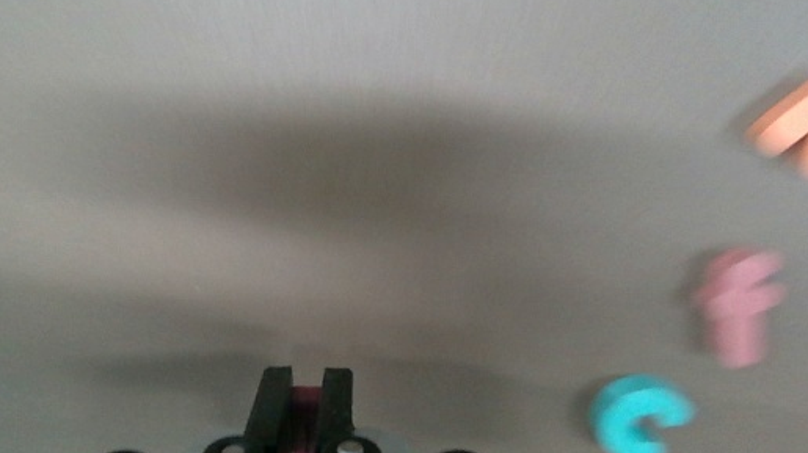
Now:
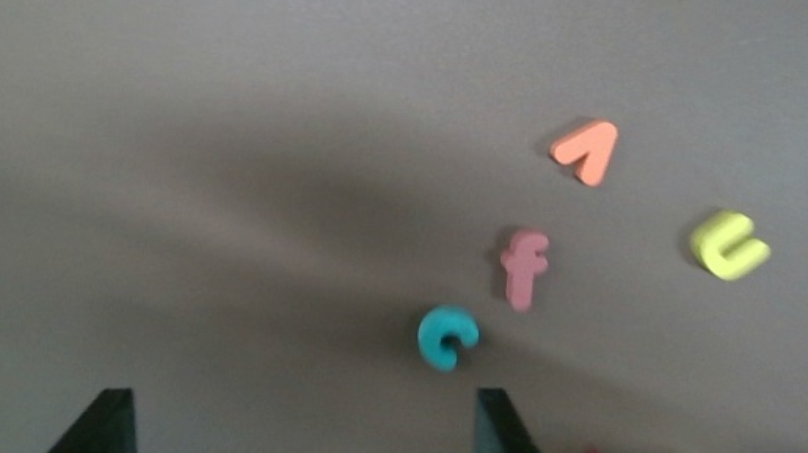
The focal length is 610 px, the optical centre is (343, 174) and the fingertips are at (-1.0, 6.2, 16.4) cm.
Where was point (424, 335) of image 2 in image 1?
[607, 422]
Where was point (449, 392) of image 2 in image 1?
out of view
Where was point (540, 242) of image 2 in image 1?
[758, 266]
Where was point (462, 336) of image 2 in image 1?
[665, 414]
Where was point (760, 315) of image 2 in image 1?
out of view
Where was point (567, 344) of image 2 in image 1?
out of view
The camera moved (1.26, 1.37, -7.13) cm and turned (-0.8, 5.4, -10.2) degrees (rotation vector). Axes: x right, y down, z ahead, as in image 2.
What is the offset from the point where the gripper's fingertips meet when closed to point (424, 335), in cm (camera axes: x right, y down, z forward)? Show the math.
Same point in image 1: (607, 422)
Lens distortion: small
Without the rotation = (607, 422) rotated by (0.8, -5.4, 10.2) degrees = (495, 441)
Parallax in y = 441 - 335 = 106 px
Pixels from centre = 441 - 174 = 267 px
Depth = (focal length · move down - pixels from centre · move ahead) / parallax = (610 · 1.37 - 267 · (-7.13)) / 106 = (835.7 - (-1903.71)) / 106 = 2739.41 / 106 = 25.8 cm
Right of the camera = (x - centre x) · depth / focal length = (424 - 343) · 25.8 / 610 = 3.4 cm
Down from the camera = (y - centre y) · depth / focal length = (335 - 174) · 25.8 / 610 = 6.8 cm
From the fingertips = (right, down, depth) - fingertips = (3.4, 6.8, 25.8) - (-1.0, 6.2, 16.4) = (4.4, 0.6, 9.4) cm
Between the fingers? no
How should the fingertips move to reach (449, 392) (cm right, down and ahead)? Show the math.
Same point in image 1: out of view, so can't triangulate
Depth by eye ≈ 26.6 cm
Right of the camera = (x - centre x) · depth / focal length = (449 - 343) · 26.6 / 610 = 4.6 cm
Down from the camera = (y - centre y) · depth / focal length = (392 - 174) · 26.6 / 610 = 9.5 cm
From the fingertips = (right, down, depth) - fingertips = (4.6, 9.5, 26.6) - (-1.0, 6.2, 16.4) = (5.6, 3.3, 10.2) cm
Between the fingers? no
